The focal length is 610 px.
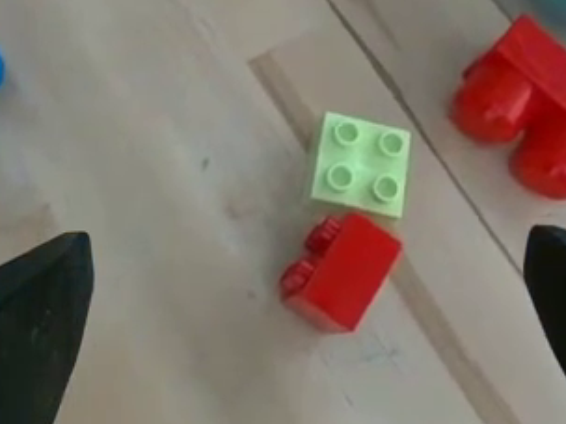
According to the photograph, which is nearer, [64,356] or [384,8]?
[64,356]

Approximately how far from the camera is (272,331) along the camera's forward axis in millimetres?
208

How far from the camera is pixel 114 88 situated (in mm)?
215

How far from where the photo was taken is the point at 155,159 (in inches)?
8.36

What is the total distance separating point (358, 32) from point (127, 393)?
15.8 cm

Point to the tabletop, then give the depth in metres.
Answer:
(140,53), 0.219 metres

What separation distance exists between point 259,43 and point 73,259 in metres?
0.153

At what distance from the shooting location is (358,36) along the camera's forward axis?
0.238m

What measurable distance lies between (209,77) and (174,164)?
37 mm

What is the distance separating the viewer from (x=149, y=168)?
0.211 m

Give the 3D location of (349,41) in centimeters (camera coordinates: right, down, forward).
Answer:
(2.6, -6.8, 23.7)

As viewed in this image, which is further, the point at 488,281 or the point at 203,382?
the point at 488,281

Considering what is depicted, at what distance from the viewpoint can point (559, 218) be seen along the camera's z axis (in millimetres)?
237

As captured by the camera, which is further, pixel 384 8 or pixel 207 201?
pixel 384 8

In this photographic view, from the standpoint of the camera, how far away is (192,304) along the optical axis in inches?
8.05

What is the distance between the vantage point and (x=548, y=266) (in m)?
0.103

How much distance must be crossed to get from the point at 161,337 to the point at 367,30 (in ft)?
0.463

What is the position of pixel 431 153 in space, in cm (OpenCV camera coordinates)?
(5.7, -2.3, 23.3)
